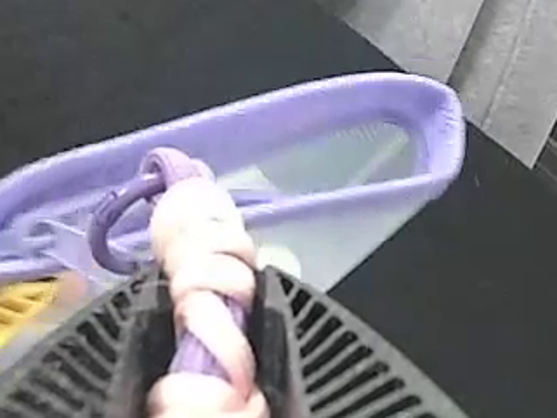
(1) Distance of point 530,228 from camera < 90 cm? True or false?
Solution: True
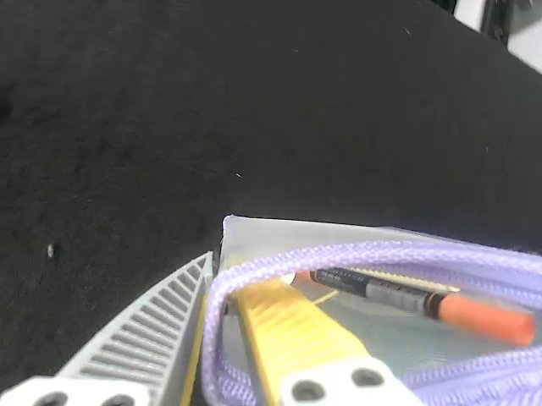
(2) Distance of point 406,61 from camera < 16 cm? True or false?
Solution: False
